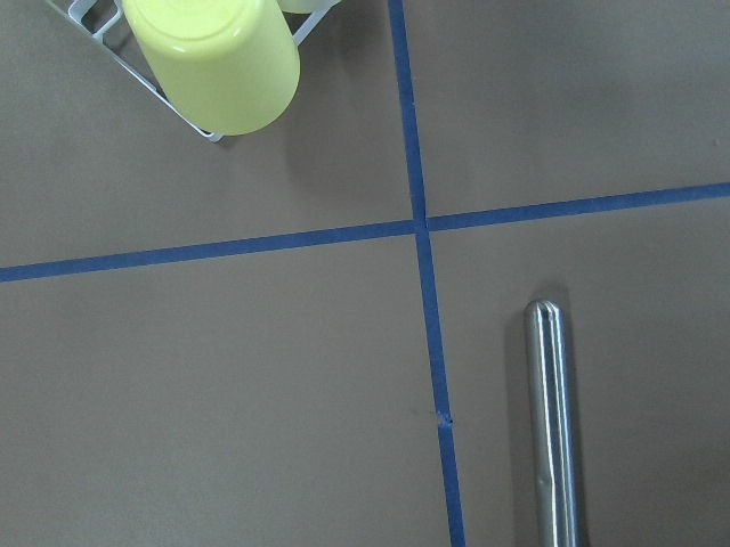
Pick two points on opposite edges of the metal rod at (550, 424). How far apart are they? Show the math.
Physical span ≈ 2.4 cm
Edges: (533, 425), (570, 423)
Apparent span = sqrt((570 - 533)^2 + (425 - 423)^2) = 37 px
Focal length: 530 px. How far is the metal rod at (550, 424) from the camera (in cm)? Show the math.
Depth = focal length * physical span / apparent span = 530 * 2.4 / 37 = 34.4 cm
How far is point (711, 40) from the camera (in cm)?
35.8
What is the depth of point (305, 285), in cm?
36.7
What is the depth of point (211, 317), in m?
0.368
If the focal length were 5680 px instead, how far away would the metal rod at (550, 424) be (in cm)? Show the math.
Depth = focal length * physical span / apparent span = 5680 * 2.4 / 37 = 368.4 cm
